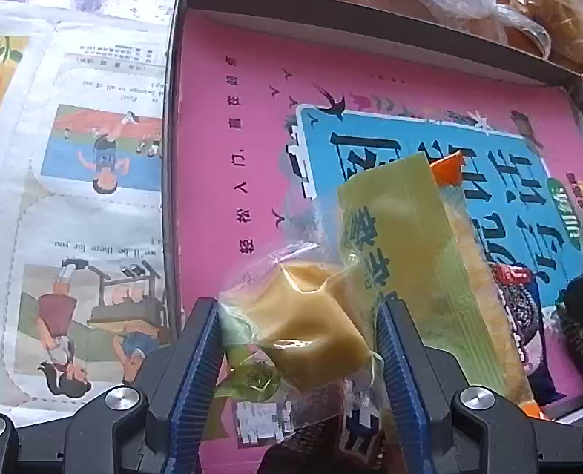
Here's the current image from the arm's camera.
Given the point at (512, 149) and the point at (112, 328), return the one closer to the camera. The point at (112, 328)
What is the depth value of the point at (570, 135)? 28.2 centimetres
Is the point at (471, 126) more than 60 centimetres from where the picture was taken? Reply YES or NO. NO
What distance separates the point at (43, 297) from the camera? 14.4 centimetres
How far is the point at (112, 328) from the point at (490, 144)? 22.3 centimetres
